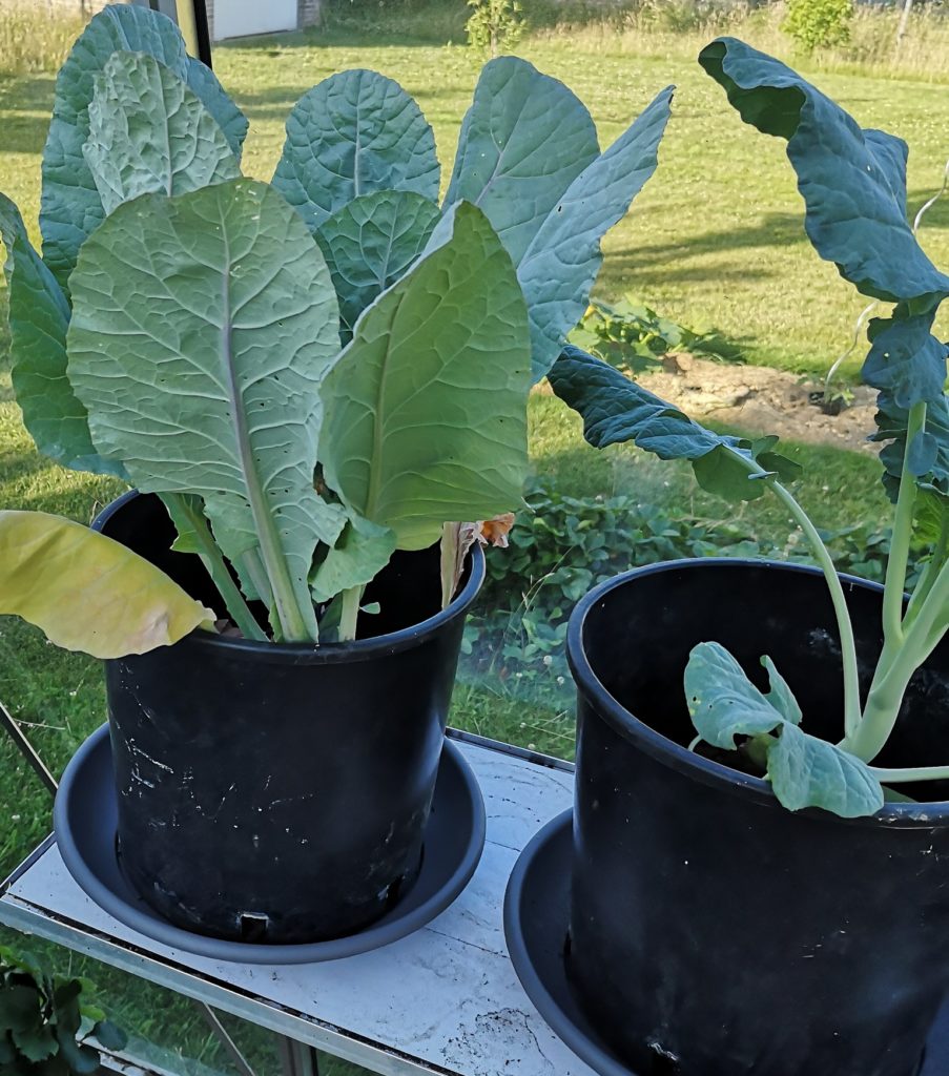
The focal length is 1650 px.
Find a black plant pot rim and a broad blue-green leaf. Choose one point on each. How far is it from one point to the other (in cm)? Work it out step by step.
Black plant pot rim: pixel (328, 647), depth ≈ 114.4 cm
Broad blue-green leaf: pixel (214, 367), depth ≈ 106.1 cm
Gap across the image ≈ 19.7 cm
Depth gap = 114.4 − 106.1 = 8.3 cm
Distance = √(gap across the image² + depth gap²) = √(19.7² + 8.3²) = 21.4 cm
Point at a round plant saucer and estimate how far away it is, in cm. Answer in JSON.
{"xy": [125, 906], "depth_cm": 125.8}
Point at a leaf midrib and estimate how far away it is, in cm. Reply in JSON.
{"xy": [245, 454], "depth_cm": 110.5}
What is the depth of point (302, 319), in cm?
104.0
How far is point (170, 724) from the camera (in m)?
1.185
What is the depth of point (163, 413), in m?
1.078
